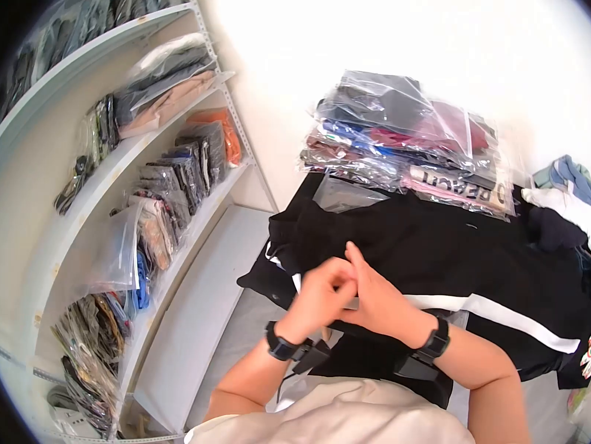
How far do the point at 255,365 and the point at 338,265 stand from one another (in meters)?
0.20

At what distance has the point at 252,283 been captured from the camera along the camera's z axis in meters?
0.51

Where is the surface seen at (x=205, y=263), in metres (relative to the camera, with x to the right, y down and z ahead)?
(-0.538, 0.238, 1.266)

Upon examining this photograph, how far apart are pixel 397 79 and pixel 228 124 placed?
2.288ft

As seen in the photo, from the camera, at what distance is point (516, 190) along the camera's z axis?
1.469 feet

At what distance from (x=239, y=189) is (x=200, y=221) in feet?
1.83

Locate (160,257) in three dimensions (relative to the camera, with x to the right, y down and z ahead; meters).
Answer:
(-0.474, 0.119, 0.684)

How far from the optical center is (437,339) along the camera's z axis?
9.39 inches

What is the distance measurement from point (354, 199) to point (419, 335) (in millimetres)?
366

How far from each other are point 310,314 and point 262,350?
0.09 metres

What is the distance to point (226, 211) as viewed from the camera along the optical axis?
1504 mm

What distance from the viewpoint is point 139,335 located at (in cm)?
58.0

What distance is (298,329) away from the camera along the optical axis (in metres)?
0.29

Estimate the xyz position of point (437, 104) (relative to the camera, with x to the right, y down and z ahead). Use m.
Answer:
(0.354, -0.305, 0.439)

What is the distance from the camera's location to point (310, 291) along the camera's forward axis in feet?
1.02

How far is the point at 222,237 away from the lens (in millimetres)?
1356

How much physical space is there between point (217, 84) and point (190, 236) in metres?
0.60

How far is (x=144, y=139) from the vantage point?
51.0 centimetres
